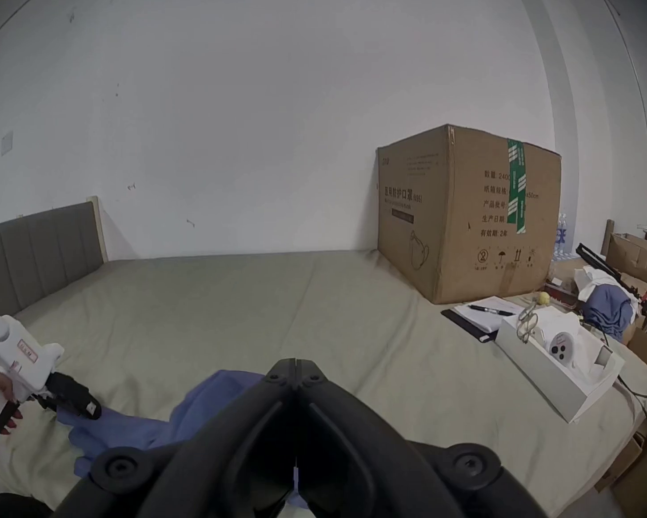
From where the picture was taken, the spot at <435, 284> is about 0.68 m away.
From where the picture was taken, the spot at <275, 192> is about 1.13 m away.
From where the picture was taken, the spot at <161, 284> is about 0.78 m away.
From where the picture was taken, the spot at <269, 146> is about 1.06 m away.
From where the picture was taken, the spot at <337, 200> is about 1.17 m away.
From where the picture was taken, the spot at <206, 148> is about 1.02 m away.
